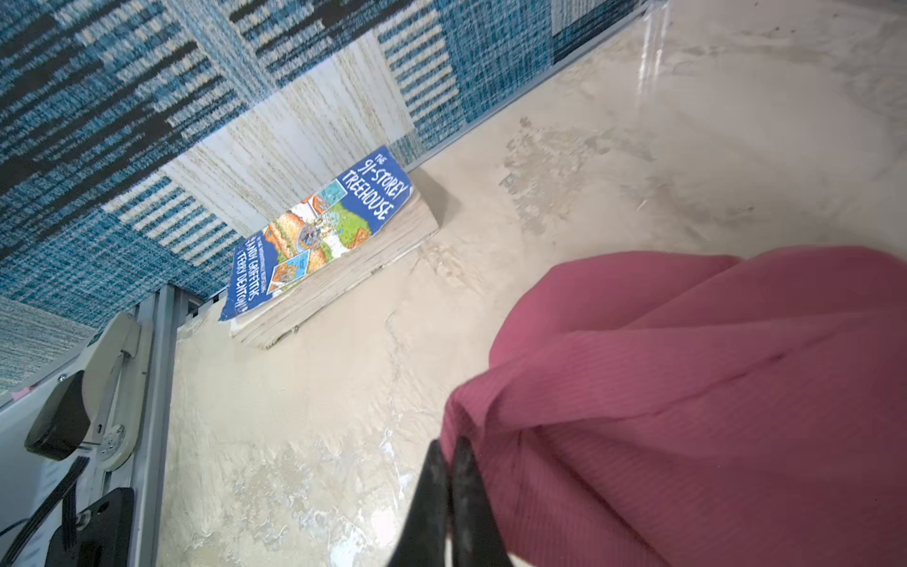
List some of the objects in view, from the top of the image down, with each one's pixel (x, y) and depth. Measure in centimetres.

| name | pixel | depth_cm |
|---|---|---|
| blue patterned rug | [141, 141] | 30.3 |
| blue paperback book | [329, 225] | 30.7 |

